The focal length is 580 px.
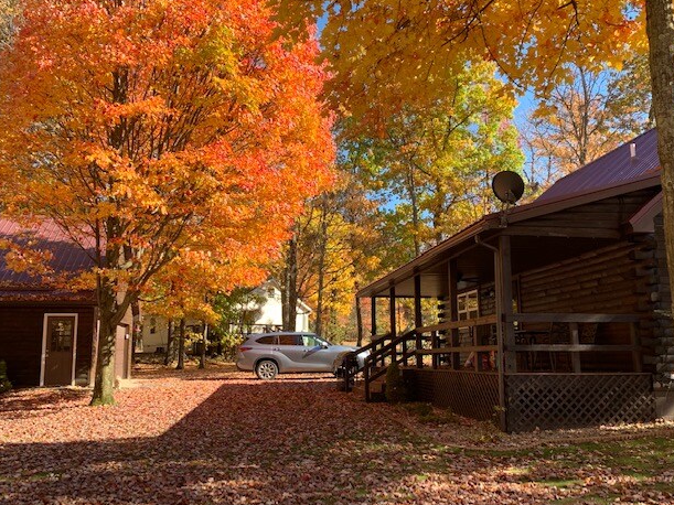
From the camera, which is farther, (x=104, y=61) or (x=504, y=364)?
(x=104, y=61)

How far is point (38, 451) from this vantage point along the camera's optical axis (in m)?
8.17

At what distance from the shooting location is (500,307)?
30.1ft

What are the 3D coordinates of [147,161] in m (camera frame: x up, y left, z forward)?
(1.80, 3.75, 11.39)

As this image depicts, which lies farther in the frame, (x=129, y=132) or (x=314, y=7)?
(x=129, y=132)

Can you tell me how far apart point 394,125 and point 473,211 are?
568 cm

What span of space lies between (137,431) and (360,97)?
6657 mm

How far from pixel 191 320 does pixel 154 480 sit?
2975 centimetres

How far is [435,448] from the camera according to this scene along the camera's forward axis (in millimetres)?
7758

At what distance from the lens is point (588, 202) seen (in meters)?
9.51

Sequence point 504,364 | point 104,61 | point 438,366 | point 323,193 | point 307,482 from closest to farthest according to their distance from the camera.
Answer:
point 307,482 < point 504,364 < point 104,61 < point 438,366 < point 323,193

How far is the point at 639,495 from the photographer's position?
5.27m

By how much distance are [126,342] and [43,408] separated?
815 centimetres

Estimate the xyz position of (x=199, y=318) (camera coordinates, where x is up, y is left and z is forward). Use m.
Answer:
(-2.91, 6.11, 25.52)

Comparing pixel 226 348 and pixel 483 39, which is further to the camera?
pixel 226 348

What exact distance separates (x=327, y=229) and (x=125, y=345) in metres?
12.7

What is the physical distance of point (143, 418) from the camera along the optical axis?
11.4 metres

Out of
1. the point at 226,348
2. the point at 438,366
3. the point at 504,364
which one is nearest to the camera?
the point at 504,364

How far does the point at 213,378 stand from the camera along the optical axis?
22224 millimetres

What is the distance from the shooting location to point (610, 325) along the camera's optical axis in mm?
11466

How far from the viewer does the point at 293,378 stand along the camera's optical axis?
21.4 m

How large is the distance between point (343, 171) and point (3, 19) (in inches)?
690

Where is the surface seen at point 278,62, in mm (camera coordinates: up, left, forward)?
(4010, 1232, 12166)
